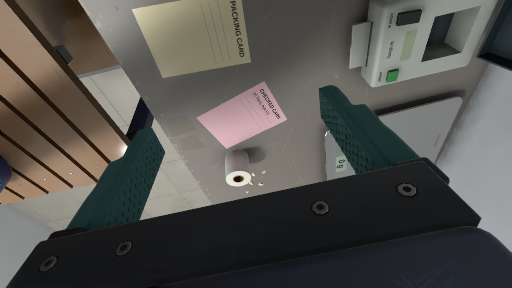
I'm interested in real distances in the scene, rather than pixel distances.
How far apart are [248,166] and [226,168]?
47 mm

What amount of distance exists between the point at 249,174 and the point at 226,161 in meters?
0.06

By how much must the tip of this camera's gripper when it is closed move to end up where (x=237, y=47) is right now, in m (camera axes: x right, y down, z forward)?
(-0.018, -0.137, 0.232)

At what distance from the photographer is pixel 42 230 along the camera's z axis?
218.6 centimetres

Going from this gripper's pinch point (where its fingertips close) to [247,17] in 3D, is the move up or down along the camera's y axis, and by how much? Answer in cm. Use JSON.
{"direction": "up", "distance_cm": 16.9}

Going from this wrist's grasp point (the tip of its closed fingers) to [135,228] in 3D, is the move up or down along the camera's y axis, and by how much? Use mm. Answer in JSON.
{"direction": "down", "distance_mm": 37}

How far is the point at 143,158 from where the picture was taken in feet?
0.43

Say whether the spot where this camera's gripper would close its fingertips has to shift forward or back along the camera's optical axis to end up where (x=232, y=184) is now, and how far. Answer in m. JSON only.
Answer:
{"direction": "forward", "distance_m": 0.381}

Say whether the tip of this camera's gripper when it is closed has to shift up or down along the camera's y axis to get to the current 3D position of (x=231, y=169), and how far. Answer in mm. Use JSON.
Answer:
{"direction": "down", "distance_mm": 67}

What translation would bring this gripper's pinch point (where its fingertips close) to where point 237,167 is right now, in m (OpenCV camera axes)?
(-0.027, 0.063, 0.357)

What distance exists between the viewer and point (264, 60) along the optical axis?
40.5 centimetres

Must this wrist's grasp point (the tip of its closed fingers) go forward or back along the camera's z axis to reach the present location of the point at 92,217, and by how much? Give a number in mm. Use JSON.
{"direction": "back", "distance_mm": 59}

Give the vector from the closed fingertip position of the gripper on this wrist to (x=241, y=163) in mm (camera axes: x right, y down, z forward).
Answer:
(-19, 55, 367)

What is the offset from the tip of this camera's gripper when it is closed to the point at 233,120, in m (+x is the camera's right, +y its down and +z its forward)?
(-0.033, -0.033, 0.334)

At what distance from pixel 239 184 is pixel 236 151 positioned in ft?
0.24

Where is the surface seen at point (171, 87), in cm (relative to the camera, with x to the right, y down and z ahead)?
(-14.5, -9.7, 42.0)

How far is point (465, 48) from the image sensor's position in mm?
374

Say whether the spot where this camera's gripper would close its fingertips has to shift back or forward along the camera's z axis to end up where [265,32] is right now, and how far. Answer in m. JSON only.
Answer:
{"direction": "forward", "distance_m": 0.221}

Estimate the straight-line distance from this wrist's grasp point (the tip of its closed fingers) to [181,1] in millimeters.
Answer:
268

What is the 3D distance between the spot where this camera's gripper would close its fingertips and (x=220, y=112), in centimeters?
32.5
